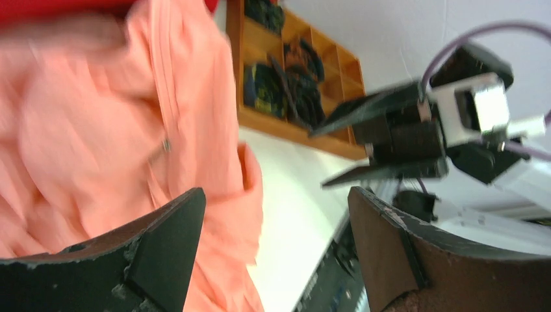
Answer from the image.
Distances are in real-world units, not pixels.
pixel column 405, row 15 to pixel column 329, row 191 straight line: 16.2 in
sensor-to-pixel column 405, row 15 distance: 23.5 in
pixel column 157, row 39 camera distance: 9.1 in
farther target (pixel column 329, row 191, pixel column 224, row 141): Pixel column 329, row 191
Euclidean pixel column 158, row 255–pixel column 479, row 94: 10.9 in
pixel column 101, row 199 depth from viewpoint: 9.9 in
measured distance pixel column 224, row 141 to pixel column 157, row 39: 4.2 in
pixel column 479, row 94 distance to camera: 9.6 in
